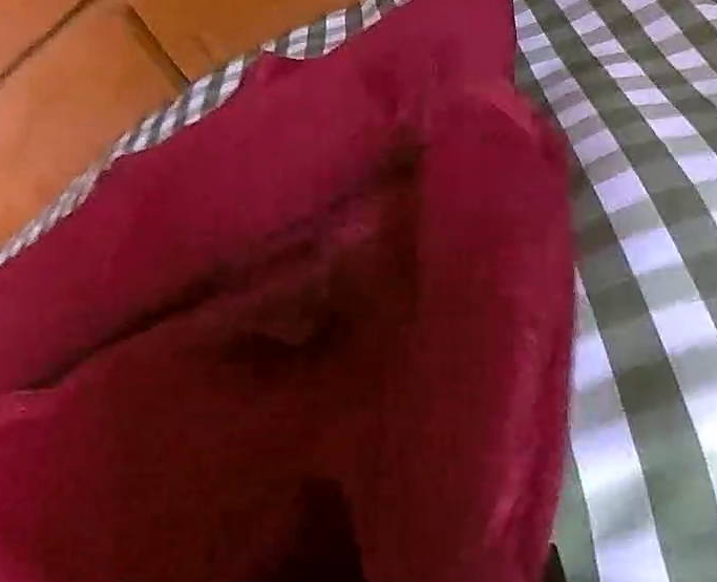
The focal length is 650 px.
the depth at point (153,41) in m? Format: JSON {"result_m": 0.512}
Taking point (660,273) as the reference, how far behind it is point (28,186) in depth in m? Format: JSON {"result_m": 0.448}
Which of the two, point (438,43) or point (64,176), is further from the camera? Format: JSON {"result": "point (64,176)"}
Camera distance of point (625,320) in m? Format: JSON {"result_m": 0.157}
